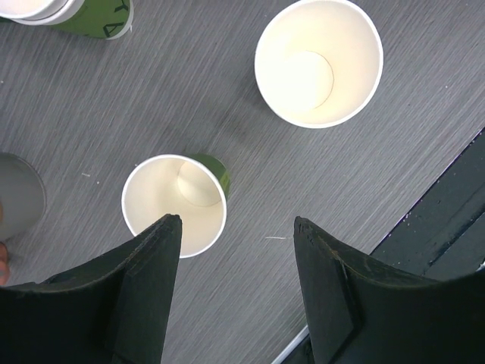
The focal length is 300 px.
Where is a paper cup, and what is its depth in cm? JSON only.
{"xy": [319, 61], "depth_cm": 30.1}
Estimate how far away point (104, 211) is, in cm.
37.2
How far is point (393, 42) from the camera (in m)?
0.297
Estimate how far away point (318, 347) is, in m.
0.103
